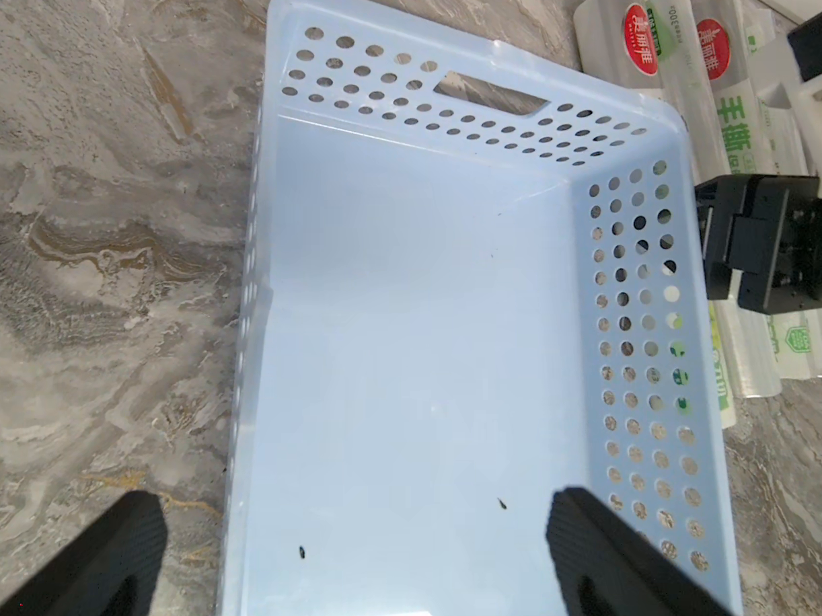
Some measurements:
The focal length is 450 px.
- the light-blue basket seen at (477,352) left-right relation to gripper: right
- approach-axis distance from the fingertips to the light-blue basket seen at (477,352) (inches): 6.5
